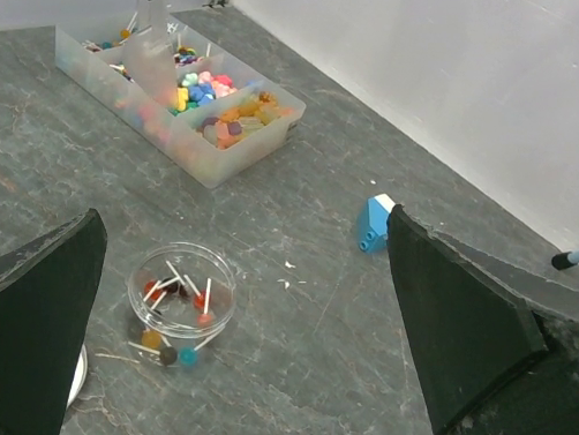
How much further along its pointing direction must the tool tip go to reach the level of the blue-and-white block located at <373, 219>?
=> 21.3 cm
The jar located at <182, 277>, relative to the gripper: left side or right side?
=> left
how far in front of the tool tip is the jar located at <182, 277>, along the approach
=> 12.5 cm
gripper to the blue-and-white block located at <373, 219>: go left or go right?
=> right
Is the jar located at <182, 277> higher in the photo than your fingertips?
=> no
